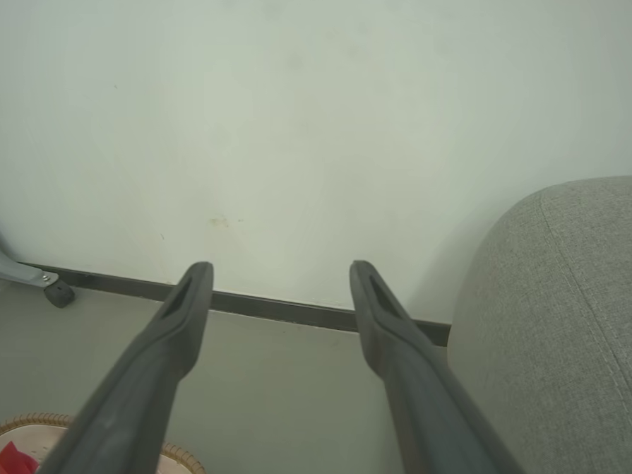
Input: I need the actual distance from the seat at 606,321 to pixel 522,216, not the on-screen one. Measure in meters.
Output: roughly 0.145 m
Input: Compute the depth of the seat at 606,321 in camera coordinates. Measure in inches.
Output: Roughly 7.4 in.
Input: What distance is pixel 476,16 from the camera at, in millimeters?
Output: Estimated at 333 mm.
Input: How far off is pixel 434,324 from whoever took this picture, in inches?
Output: The camera is 21.4 in from pixel 434,324.
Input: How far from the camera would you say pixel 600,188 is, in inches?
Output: Its depth is about 11.5 in.
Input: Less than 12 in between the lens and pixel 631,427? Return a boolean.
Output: True
